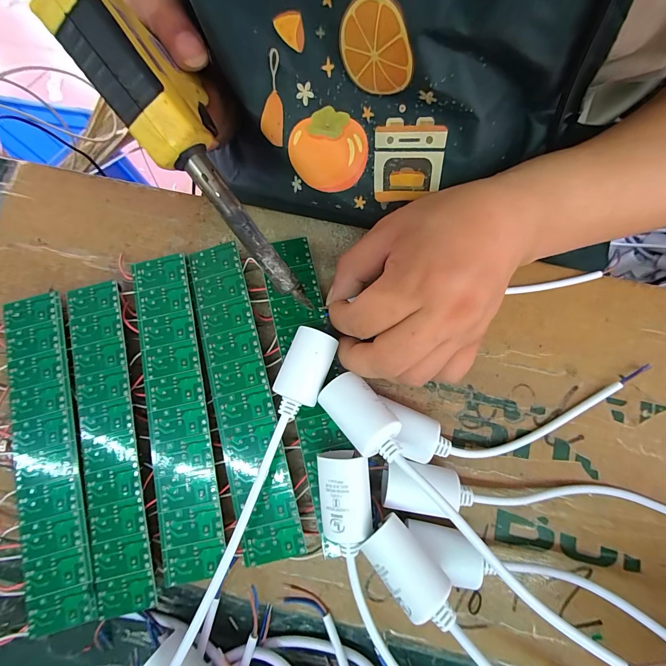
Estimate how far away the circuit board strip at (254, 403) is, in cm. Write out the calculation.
Endpoints: (213, 247), (277, 560)
True span ≈ 20.7 cm
Span in the image = √((277 − 213)² + (560 − 247)²) = 319 px
Focal length ≈ 330 px
Depth = focal length × true span / span in the image = 330 × 20.7 / 319 = 21.4 cm
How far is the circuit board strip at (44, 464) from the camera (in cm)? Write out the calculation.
Endpoints: (28, 298), (64, 630)
True span ≈ 21.7 cm
Span in the image = √((64 − 28)² + (630 − 298)²) = 334 px
Depth = focal length × true span / span in the image = 330 × 21.7 / 334 = 21.4 cm
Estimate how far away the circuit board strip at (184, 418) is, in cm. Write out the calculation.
Endpoints: (161, 259), (197, 582)
True span ≈ 20.7 cm
Span in the image = √((197 − 161)² + (582 − 259)²) = 325 px
Depth = focal length × true span / span in the image = 330 × 20.7 / 325 = 21.0 cm
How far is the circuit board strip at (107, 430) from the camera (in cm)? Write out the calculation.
Endpoints: (87, 285), (129, 613)
True span ≈ 20.9 cm
Span in the image = √((129 − 87)² + (613 − 285)²) = 331 px
Depth = focal length × true span / span in the image = 330 × 20.9 / 331 = 20.8 cm
